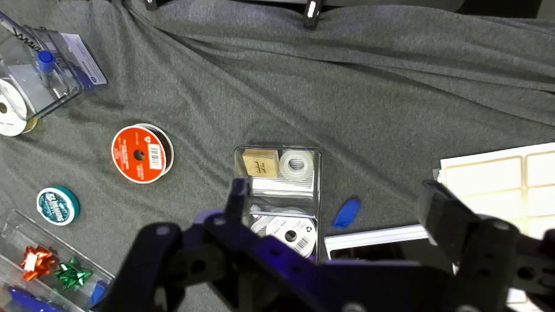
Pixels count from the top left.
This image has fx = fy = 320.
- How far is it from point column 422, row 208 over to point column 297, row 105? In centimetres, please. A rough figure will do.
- 35 cm
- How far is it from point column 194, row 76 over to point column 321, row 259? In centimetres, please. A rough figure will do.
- 38 cm
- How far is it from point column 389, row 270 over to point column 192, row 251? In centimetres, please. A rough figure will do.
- 6 cm
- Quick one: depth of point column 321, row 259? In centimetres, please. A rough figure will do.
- 56 cm
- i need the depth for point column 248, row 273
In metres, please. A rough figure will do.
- 0.09 m
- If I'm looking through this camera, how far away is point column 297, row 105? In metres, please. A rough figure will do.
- 0.49 m
